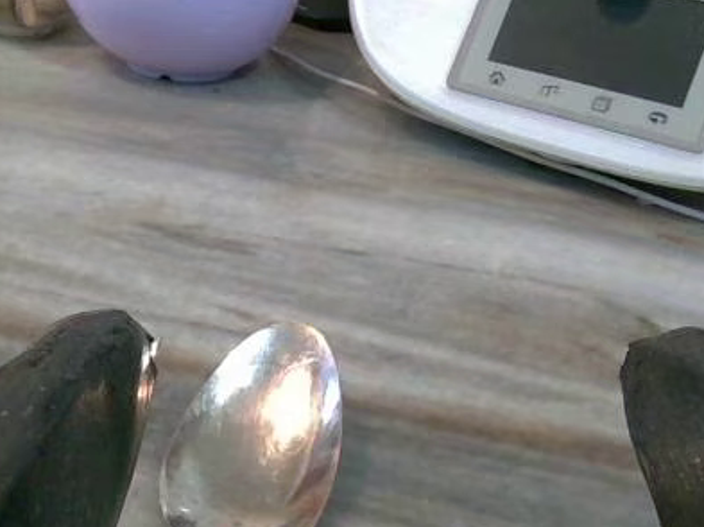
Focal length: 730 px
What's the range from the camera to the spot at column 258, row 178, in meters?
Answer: Roughly 0.331 m.
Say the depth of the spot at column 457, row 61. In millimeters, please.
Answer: Roughly 371 mm.
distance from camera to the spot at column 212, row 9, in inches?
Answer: Roughly 15.0 in.
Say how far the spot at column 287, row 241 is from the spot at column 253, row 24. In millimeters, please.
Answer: Roughly 169 mm.
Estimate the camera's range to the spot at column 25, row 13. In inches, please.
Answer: Roughly 17.5 in.
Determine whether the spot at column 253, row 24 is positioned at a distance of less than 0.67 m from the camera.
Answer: Yes.
